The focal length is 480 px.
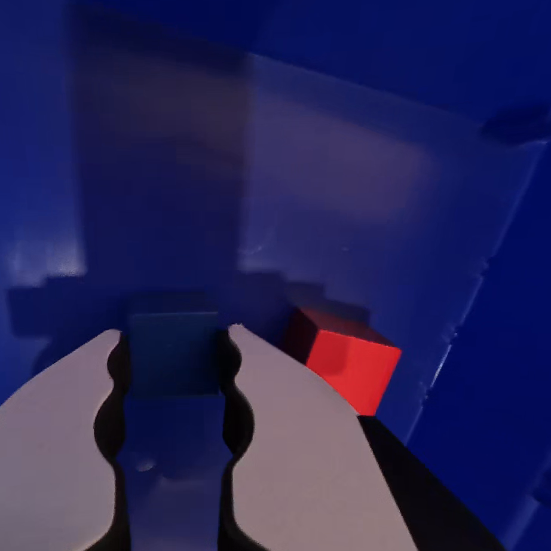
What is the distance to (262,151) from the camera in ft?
0.495

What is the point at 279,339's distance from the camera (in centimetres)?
16.2

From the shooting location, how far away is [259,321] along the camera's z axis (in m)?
0.160

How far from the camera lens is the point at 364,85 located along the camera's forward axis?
0.154m

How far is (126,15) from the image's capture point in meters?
0.136

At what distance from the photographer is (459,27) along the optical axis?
0.113 meters

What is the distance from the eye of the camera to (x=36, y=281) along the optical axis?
5.56 inches

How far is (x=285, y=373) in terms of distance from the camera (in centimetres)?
10.9

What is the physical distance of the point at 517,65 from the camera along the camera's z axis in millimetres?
126
